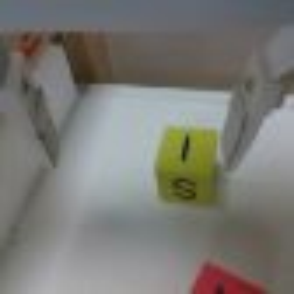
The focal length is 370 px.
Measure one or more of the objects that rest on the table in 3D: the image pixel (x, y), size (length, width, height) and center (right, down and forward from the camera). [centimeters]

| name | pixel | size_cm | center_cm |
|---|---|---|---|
| yellow letter cube | [183, 169] | [3.5, 3.4, 3.6] | [2.6, 1.3, 23.2] |

